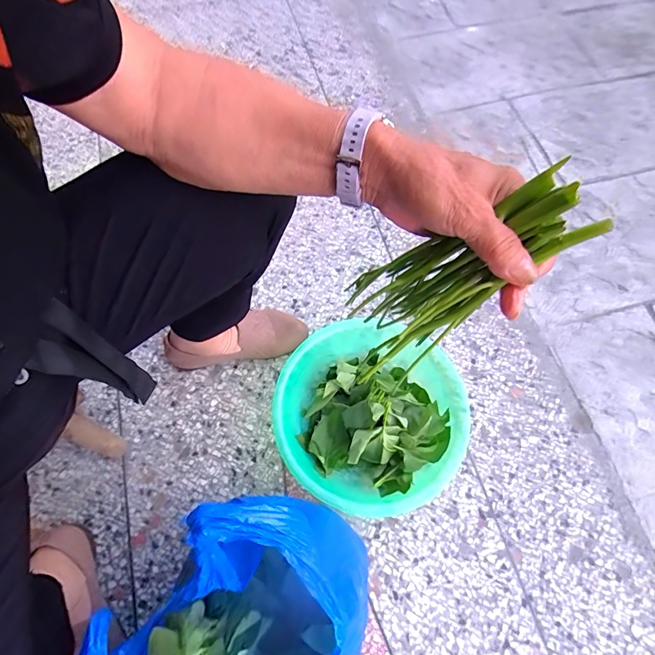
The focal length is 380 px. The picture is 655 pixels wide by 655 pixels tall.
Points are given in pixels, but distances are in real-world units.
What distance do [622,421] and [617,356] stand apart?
0.390 feet

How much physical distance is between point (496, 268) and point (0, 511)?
0.486 metres

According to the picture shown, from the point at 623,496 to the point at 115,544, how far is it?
0.795 metres

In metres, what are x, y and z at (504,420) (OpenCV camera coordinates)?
(0.301, 0.158, 0.655)

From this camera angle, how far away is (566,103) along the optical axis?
0.879 meters

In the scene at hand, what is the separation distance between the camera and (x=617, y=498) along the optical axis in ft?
1.994

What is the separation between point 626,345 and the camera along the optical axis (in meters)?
0.700

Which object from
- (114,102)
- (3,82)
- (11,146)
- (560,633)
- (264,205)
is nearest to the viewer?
(3,82)

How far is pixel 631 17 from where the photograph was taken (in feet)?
3.088

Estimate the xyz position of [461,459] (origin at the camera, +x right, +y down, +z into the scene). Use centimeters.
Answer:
(22.0, 21.8, 63.3)

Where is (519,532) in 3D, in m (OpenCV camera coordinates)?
(0.296, 0.316, 0.593)

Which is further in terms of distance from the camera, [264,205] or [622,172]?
[622,172]

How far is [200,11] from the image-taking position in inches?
42.10

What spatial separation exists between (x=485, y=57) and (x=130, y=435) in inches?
43.16

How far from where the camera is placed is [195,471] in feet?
2.060

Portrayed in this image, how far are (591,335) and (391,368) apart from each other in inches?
14.89

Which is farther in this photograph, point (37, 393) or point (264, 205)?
point (264, 205)

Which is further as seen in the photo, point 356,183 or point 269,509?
point 269,509

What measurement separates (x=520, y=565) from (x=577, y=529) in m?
0.107

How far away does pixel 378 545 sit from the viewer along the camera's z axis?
590mm

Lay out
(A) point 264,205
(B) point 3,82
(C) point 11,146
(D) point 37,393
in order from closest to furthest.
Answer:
(B) point 3,82 → (C) point 11,146 → (D) point 37,393 → (A) point 264,205

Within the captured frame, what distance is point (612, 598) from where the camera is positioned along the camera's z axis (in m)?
0.557

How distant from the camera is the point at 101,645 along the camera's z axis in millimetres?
341
